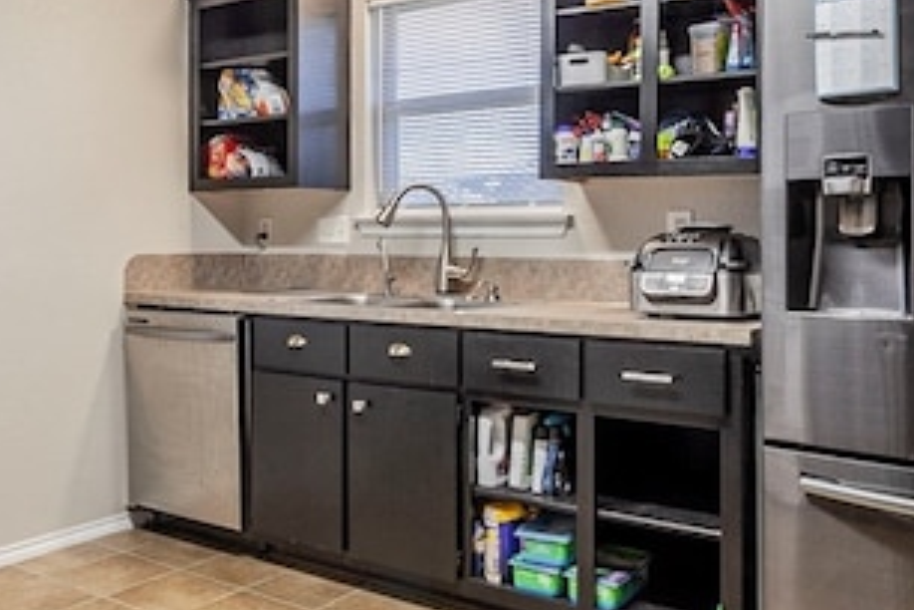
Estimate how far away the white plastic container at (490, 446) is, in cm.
307.0
